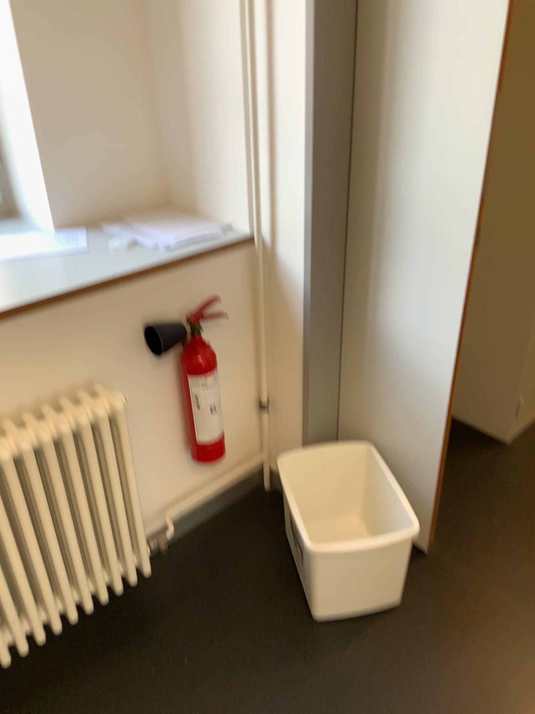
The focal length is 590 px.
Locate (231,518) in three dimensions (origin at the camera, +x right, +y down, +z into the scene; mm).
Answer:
(-122, 591, 2066)

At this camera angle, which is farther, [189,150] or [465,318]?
[465,318]

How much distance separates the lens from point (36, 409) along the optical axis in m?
1.43

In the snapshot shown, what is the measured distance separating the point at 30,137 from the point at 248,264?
2.42 feet

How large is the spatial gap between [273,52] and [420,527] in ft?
4.73

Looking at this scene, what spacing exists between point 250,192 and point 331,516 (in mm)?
1093

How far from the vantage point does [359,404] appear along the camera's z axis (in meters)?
1.92

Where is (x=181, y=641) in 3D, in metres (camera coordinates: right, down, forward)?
(-0.24, 0.81, 1.65)

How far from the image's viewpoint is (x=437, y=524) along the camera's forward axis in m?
2.00

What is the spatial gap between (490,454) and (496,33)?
1.59m

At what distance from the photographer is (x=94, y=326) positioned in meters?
1.53

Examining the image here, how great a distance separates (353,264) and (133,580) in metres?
1.14

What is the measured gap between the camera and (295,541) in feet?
5.46

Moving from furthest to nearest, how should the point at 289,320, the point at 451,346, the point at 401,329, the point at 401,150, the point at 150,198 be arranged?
the point at 150,198, the point at 289,320, the point at 401,329, the point at 451,346, the point at 401,150

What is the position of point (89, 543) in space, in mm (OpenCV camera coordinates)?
(-462, 507, 1544)

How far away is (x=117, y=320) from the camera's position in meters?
1.57

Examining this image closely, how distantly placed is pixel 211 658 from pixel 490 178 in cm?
175

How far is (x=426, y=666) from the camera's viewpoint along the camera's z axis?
61.8 inches

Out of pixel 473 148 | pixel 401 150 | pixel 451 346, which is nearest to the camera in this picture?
pixel 473 148

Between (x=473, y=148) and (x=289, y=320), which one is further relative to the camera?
(x=289, y=320)

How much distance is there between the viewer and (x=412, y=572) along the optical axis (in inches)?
72.8

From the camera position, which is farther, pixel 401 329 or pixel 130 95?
pixel 130 95

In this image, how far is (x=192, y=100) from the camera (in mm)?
1756
